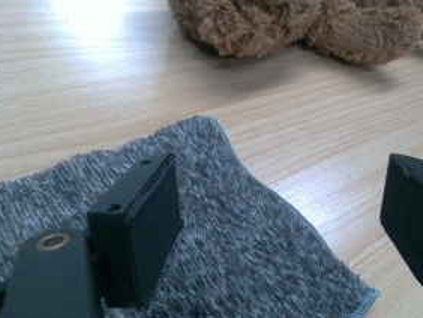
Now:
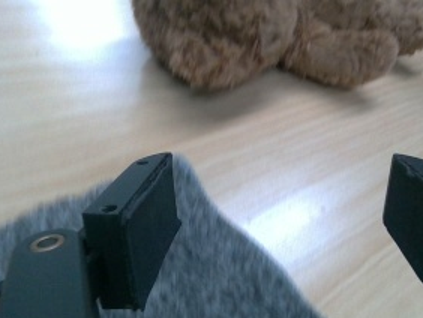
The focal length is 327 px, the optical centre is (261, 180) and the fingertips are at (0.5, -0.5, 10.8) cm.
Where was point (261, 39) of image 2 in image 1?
[290, 9]
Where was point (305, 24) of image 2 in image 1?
[330, 1]
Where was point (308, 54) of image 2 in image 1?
[332, 30]
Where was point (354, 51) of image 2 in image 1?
[379, 28]
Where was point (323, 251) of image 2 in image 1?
[350, 215]
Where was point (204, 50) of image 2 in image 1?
[235, 16]
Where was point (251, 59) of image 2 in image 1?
[279, 29]
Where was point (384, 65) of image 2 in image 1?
[409, 42]
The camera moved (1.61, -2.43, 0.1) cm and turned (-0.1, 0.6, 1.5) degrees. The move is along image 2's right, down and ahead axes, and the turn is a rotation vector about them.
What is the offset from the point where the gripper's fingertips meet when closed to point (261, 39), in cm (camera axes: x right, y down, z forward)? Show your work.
Match in image 1: (290, 9)
Lens distortion: small
Corrected for the turn = (290, 9) rotated by (0.1, -0.6, -1.5) degrees = (282, 8)
Disparity in y = 8 - 39 = -31 px
Pixels from centre = 8 - 180 = -172 px
Depth = (focal length * move down - pixels from centre * move ahead) / disparity = (327 * (-2.43) - (-172) * 0.1) / (-31) = (-794.61 - (-17.2)) / (-31) = -777.41 / (-31) = 25.1 cm
Right of the camera = (x - centre x) * depth / focal length = (261 - 261) * 25.1 / 327 = 0.0 cm
Down from the camera = (y - centre y) * depth / focal length = (39 - 180) * 25.1 / 327 = -10.8 cm
From the fingertips = (right, down, depth) - fingertips = (0.0, -10.8, 25.1) - (0.5, -0.5, 10.8) = (-0.5, -10.3, 14.3) cm
If I closed now, would that point be between the fingertips? no
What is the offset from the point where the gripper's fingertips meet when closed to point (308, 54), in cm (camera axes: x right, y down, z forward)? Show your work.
Match in image 1: (332, 30)
Lens distortion: small
Corrected for the turn = (332, 30) rotated by (0.1, -0.6, -1.5) degrees = (325, 28)
Disparity in y = 28 - 54 = -26 px
Pixels from centre = 28 - 180 = -152 px
Depth = (focal length * move down - pixels from centre * move ahead) / disparity = (327 * (-2.43) - (-152) * 0.1) / (-26) = (-794.61 - (-15.2)) / (-26) = -779.41 / (-26) = 30.0 cm
Right of the camera = (x - centre x) * depth / focal length = (308 - 261) * 30.0 / 327 = 4.3 cm
Down from the camera = (y - centre y) * depth / focal length = (54 - 180) * 30.0 / 327 = -11.6 cm
From the fingertips = (right, down, depth) - fingertips = (4.3, -11.6, 30.0) - (0.5, -0.5, 10.8) = (3.8, -11.1, 19.2) cm
If I closed now, would that point be between the fingertips? no
